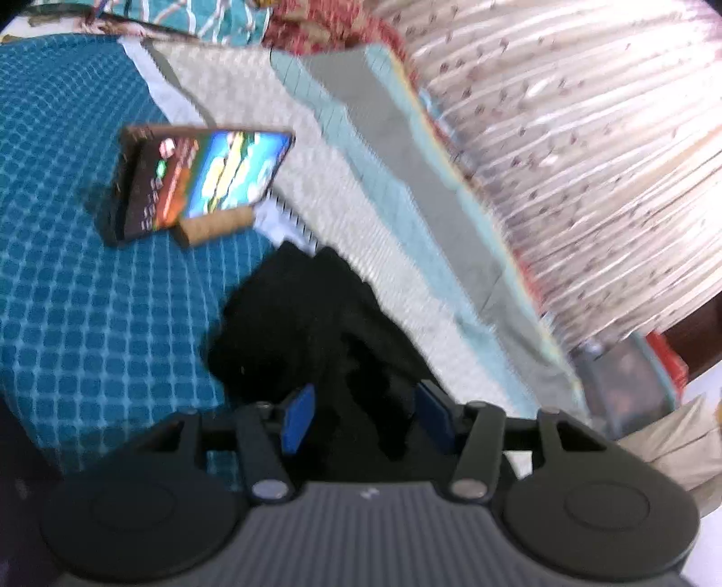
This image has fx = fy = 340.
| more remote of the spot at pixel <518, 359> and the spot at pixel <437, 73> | The spot at pixel <437, 73> |
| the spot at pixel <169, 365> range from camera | 149 millimetres |
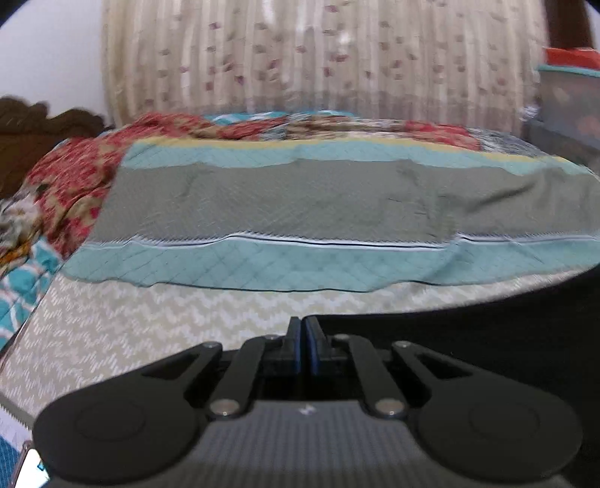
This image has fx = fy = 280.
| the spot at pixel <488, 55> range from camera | 789 millimetres |
